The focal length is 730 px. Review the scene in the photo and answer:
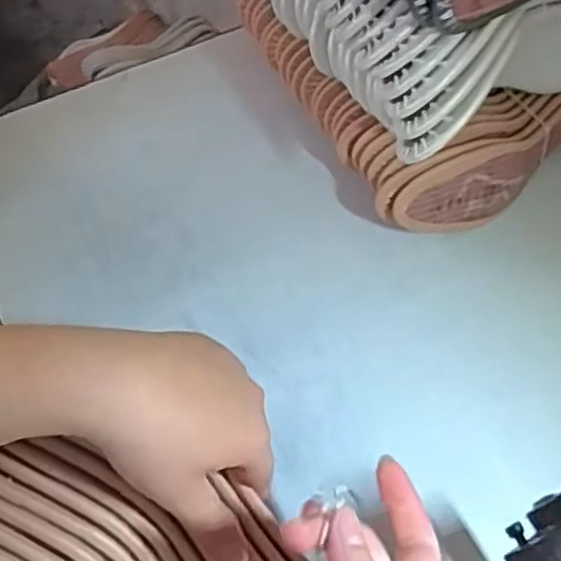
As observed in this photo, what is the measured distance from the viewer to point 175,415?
1.166 ft

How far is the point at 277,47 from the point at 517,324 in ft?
0.944

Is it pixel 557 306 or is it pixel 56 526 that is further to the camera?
pixel 557 306

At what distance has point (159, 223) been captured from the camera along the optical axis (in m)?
0.567

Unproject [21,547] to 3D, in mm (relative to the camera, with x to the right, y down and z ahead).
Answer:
(-133, 137, 385)

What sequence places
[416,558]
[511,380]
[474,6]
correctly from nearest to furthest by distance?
1. [416,558]
2. [474,6]
3. [511,380]

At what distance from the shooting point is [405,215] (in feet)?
1.721

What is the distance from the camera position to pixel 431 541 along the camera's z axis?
34.7 centimetres

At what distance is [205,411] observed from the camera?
1.197ft

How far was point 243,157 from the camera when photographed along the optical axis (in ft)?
1.976

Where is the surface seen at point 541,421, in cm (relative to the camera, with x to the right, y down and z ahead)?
(17.8, 9.6, 50.1)

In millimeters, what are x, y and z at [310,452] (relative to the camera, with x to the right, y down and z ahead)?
(20, 112, 483)

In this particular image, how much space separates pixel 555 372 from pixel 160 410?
0.303 m

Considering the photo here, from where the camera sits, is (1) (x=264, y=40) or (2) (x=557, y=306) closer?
(2) (x=557, y=306)

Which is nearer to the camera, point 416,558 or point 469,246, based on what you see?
point 416,558

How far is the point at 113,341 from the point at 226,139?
0.293m

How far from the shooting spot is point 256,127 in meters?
0.613

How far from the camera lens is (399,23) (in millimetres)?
419

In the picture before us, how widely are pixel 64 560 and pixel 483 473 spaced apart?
10.31 inches

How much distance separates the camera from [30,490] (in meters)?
0.397

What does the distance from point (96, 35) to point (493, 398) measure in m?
1.352

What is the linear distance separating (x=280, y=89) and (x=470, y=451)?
33.2 centimetres

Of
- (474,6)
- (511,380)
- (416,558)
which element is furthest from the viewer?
(511,380)
